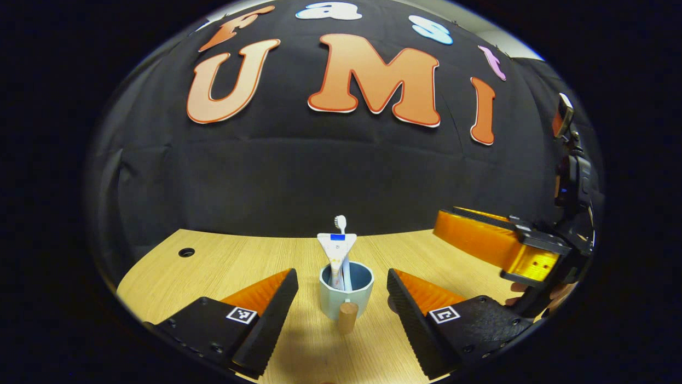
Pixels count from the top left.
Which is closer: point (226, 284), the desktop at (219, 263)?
point (226, 284)

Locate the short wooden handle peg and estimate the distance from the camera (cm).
(347, 317), 15.3cm

